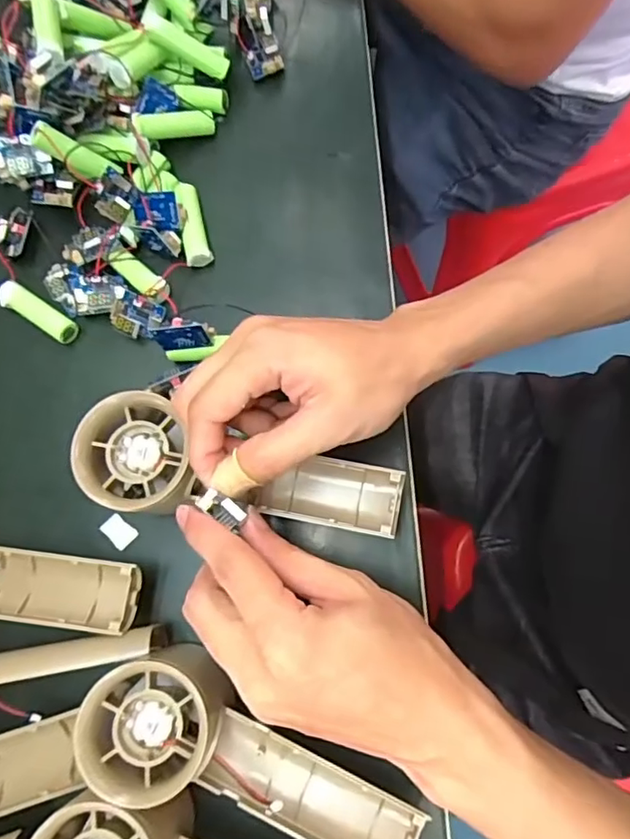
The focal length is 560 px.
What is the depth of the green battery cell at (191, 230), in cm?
33.6
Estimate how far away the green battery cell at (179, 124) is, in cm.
34.8
